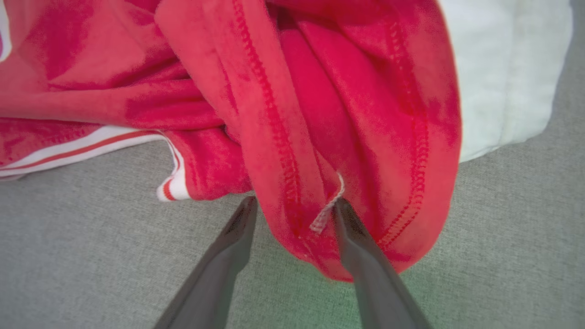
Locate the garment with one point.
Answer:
(292, 92)

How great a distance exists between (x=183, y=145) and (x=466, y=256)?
0.158 m

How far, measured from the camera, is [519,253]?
0.116m

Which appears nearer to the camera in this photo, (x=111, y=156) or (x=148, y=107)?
(x=148, y=107)

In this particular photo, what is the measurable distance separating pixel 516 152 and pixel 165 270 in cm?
21.7

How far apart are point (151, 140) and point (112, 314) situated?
0.319ft

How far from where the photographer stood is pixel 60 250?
0.125 metres

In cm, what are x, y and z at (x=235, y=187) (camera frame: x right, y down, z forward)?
(-2.7, 1.1, 10.9)

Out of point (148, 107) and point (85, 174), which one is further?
point (85, 174)

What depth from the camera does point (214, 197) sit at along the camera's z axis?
0.108 m

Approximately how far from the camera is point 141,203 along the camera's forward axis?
13.0 centimetres

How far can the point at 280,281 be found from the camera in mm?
116

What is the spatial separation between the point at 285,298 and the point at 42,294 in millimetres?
138

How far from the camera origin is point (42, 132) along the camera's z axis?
136 millimetres

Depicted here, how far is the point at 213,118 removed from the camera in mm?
112

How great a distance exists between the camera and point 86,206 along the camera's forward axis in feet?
0.429

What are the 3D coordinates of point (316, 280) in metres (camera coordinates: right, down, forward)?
(0.013, 0.059, 0.116)
